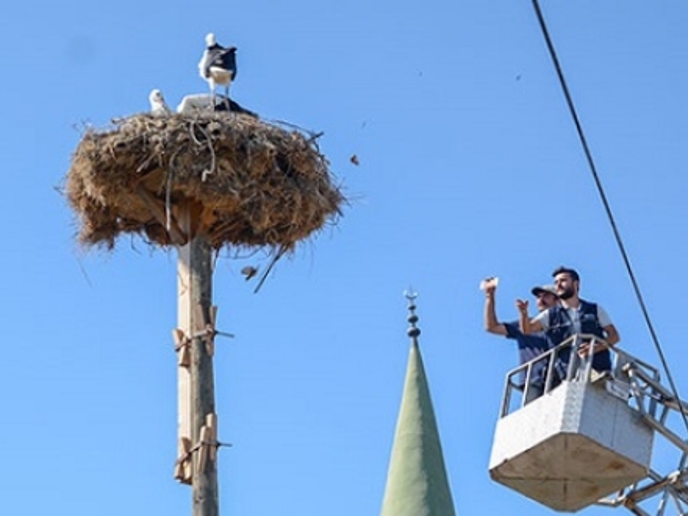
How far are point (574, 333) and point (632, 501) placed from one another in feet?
2.93

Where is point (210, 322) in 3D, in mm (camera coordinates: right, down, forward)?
(-855, 415, 18384)

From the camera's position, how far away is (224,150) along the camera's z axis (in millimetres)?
19493

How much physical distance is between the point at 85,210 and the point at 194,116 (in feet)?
3.25

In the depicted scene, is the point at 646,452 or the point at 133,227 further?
the point at 133,227

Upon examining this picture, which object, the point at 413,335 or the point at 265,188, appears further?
the point at 413,335

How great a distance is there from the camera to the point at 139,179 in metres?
19.5

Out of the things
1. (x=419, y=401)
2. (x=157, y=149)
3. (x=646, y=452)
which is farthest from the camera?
(x=419, y=401)

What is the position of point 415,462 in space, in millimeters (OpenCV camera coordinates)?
(838, 2403, 33837)

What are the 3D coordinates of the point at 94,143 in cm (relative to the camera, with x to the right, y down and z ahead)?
(-170, -78, 1961)

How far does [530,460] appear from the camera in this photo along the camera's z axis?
547 inches

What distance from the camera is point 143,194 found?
19.5 metres

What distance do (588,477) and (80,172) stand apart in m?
6.58

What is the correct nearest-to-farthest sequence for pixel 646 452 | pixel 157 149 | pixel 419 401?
1. pixel 646 452
2. pixel 157 149
3. pixel 419 401

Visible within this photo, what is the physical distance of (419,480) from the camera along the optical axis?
33.5 metres

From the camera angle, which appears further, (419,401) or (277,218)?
(419,401)

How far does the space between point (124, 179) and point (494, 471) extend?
609 centimetres

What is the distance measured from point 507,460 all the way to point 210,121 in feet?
20.6

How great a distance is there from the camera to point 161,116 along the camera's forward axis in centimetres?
1984

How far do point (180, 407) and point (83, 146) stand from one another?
2352 millimetres

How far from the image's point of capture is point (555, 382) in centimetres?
1440

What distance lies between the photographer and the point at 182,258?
1906cm

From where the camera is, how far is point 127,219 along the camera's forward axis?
19.8 metres
